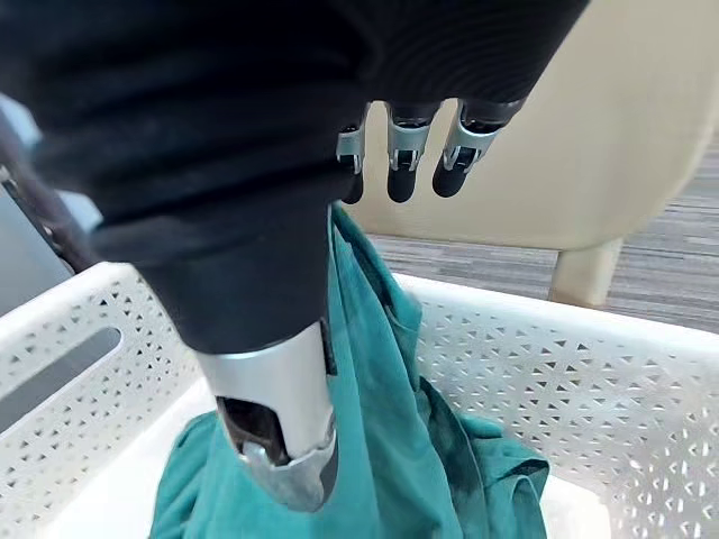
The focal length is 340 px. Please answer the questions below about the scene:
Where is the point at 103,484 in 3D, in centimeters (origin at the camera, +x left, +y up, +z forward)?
(18.5, -15.3, 25.5)

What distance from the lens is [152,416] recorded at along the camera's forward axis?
287 millimetres

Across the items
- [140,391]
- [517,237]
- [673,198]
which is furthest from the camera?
[140,391]

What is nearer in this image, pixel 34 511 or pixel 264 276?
pixel 264 276

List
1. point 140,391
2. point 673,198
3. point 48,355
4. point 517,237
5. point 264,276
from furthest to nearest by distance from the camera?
point 140,391, point 48,355, point 517,237, point 673,198, point 264,276

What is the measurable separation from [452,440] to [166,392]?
0.235 meters

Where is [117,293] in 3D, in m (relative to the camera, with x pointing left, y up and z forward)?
(0.165, -0.008, 0.243)

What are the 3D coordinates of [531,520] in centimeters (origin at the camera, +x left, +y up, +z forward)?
(-10.4, -13.6, 19.4)

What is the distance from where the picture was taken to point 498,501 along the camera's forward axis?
0.205 m

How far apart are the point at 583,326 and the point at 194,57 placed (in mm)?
195

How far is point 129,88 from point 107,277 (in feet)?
0.820

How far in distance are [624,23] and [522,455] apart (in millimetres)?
221

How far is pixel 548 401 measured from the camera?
0.653 ft

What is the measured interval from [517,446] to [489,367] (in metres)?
0.052

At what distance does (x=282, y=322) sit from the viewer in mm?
52

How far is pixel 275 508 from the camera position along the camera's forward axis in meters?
0.135

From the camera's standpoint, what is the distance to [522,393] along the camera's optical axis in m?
0.205

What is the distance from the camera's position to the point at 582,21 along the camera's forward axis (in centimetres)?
12.8

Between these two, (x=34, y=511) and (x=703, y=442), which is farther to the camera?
(x=34, y=511)

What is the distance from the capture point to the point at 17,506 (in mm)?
209

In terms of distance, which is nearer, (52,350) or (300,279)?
(300,279)

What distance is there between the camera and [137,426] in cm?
27.7

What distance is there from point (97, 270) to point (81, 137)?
245 mm
